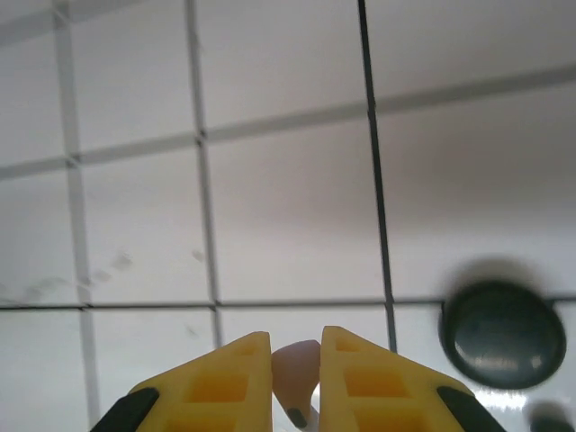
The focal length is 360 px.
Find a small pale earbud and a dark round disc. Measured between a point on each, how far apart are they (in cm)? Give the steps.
Small pale earbud: at (295, 372), depth ≈ 9.1 cm
Dark round disc: at (499, 336), depth ≈ 15.3 cm
Offset in the image plane ≈ 9.1 cm
Depth offset = 15.3 − 9.1 = 6.2 cm
Straight-line distance = √(offset in the image plane² + depth offset²) = √(9.1² + 6.2²) = 11.0 cm
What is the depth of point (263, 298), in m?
0.20
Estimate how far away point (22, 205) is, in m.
0.26
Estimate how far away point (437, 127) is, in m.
0.17
